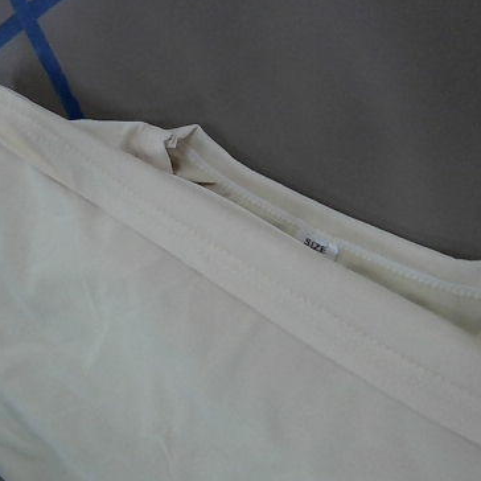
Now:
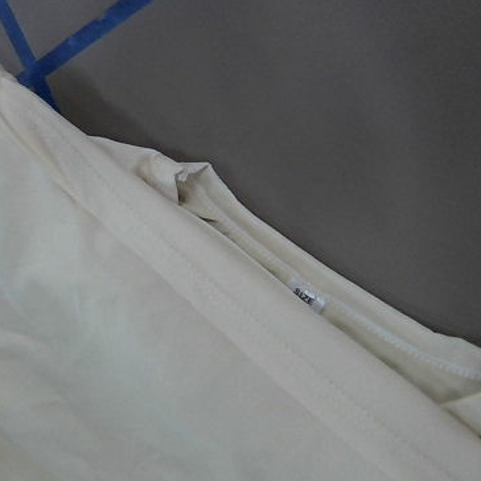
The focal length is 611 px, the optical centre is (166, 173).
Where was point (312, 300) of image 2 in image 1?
[325, 248]
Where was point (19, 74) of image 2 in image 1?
[9, 18]
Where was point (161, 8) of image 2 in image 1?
out of view
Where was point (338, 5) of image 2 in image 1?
out of view
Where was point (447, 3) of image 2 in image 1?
out of view
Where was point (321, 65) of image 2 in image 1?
out of view
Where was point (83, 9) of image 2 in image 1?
out of view
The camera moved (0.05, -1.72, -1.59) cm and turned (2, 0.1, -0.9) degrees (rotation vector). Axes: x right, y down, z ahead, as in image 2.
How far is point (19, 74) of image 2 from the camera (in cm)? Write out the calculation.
In image 1: (9, 18)
Lens distortion: small
Without the rotation = (9, 18) rotated by (-2, -0.1, 0.9) degrees = (11, 38)
Disparity in y = 38 − 74 = -36 px
Pixels from centre = 38 − 173 = -135 px
Depth = (focal length × move down − pixels from centre × move ahead) / disparity = (611 × (-1.72) − (-135) × (-1.59)) / (-36) = (-1050.92 − 214.65) / (-36) = -1265.57 / (-36) = 35.2 cm
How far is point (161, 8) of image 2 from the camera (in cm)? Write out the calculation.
In image 1: out of view, so can't triangulate
Estimated depth ≈ 29.5 cm
